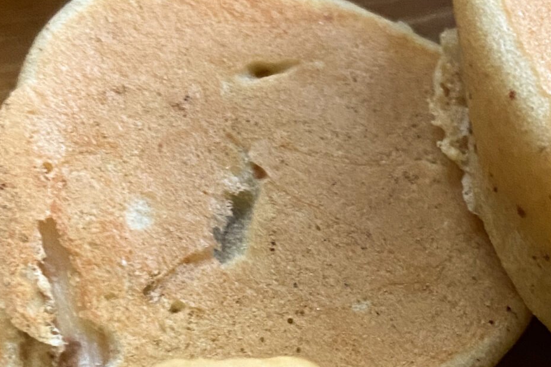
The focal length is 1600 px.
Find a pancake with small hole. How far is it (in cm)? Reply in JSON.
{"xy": [237, 192], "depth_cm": 12.6}
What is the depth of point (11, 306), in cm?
11.9
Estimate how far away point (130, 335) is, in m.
0.12
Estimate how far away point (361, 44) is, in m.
0.13
